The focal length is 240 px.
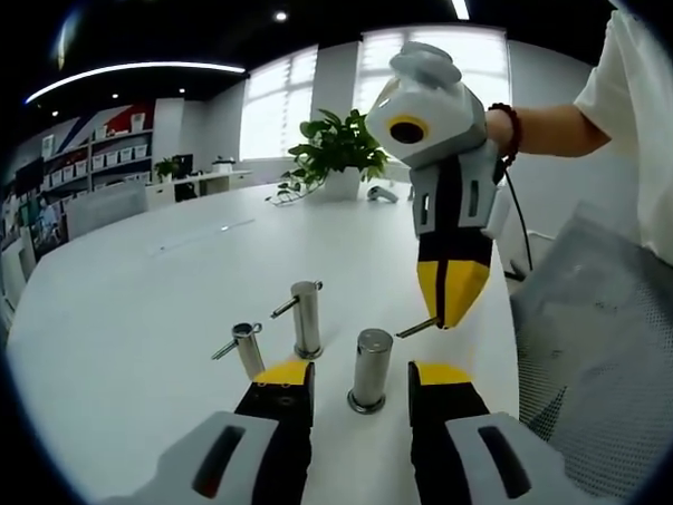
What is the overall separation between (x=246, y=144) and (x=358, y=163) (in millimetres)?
3693

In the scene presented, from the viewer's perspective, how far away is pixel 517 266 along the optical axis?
110.9cm

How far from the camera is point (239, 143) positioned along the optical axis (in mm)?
3708

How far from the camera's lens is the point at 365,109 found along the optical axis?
7.704ft

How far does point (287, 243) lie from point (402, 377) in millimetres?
324

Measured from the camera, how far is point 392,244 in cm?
45.0

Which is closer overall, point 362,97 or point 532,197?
point 532,197

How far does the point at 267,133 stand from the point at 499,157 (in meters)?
3.888

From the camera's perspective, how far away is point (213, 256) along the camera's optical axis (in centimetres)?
36.6

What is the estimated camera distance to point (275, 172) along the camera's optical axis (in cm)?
334.6

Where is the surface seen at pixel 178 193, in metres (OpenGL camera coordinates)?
(-2.458, 0.914, -2.955)

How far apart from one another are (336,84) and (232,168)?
2.472 m

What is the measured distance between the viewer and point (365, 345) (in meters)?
0.118

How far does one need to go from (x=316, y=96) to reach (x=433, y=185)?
3164 mm

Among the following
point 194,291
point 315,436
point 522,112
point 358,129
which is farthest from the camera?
point 358,129

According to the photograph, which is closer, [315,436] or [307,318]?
[315,436]

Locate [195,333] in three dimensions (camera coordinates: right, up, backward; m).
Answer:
(-0.143, -0.079, -0.196)

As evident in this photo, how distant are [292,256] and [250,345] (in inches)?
10.10

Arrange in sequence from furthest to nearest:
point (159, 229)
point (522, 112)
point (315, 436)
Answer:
point (159, 229) > point (522, 112) > point (315, 436)

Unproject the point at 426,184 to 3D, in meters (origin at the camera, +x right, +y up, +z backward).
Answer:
(0.071, 0.055, -0.172)

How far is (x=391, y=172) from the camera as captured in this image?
2366 mm

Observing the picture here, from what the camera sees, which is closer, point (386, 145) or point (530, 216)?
point (386, 145)

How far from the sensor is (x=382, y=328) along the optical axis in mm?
223
